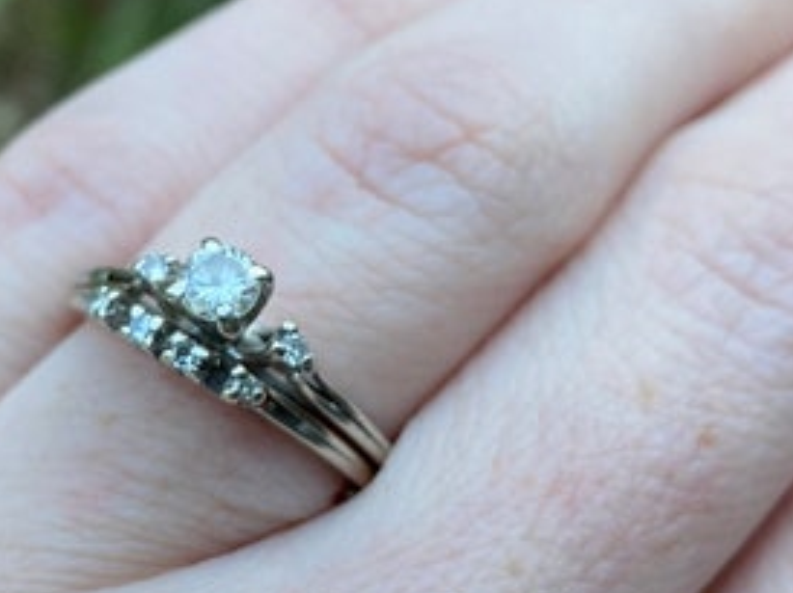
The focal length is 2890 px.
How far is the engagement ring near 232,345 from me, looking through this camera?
5.9 inches

